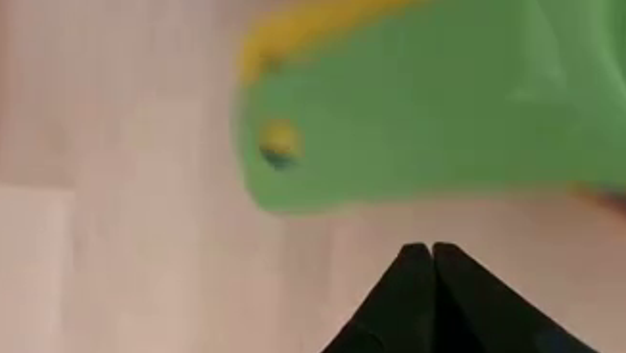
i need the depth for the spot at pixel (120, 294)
20.8 centimetres.
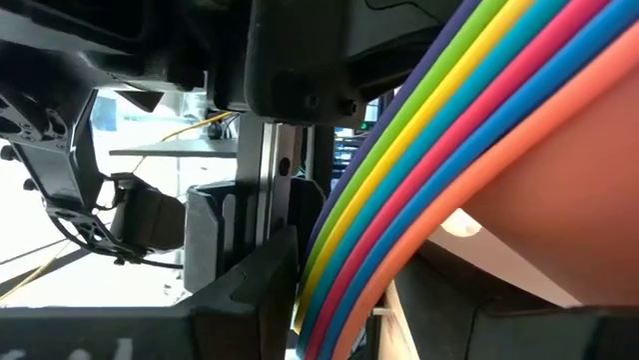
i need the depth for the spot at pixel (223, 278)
6.7 centimetres.
